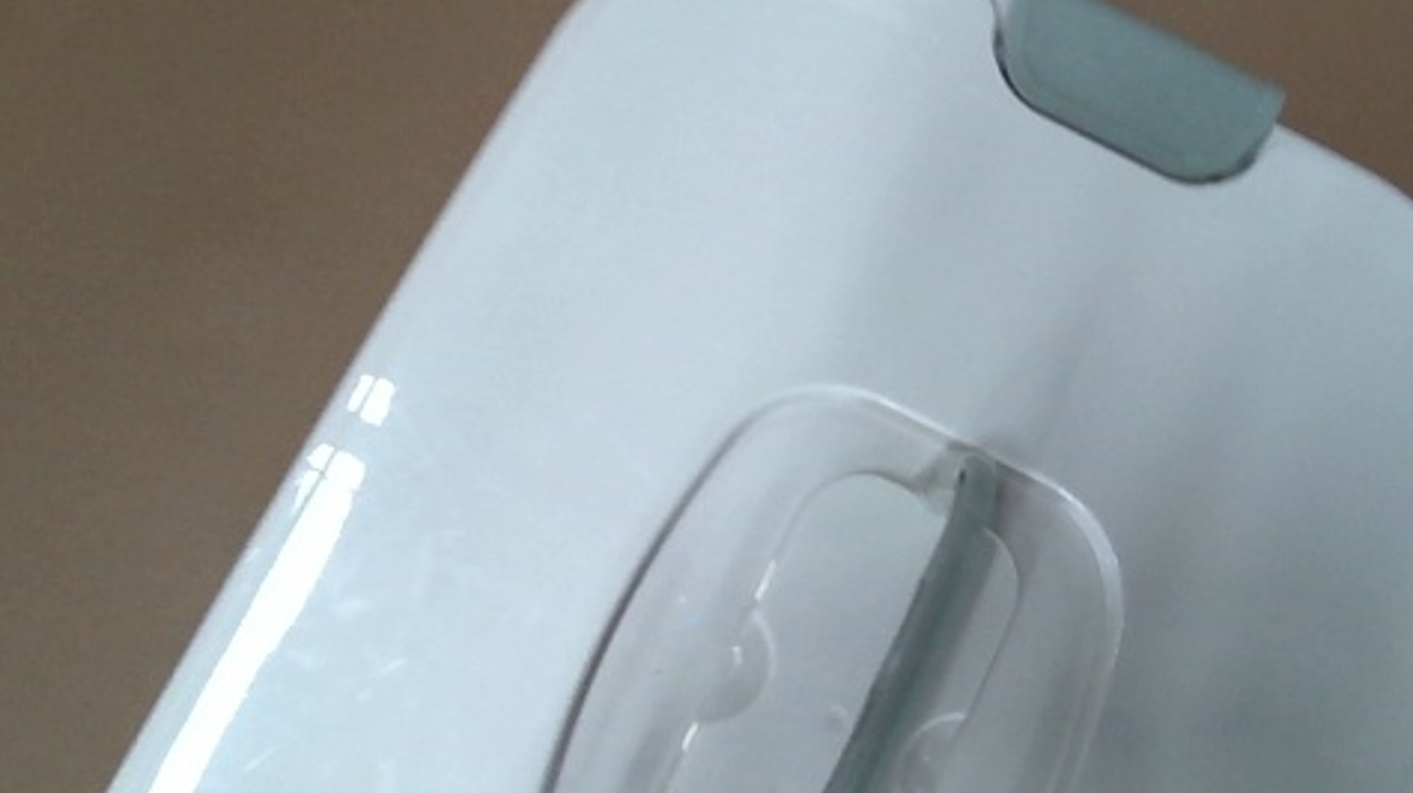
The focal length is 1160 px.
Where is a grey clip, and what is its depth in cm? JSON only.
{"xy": [1110, 76], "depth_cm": 25.8}
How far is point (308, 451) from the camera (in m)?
0.23
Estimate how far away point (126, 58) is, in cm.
38.4
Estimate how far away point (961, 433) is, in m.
0.24
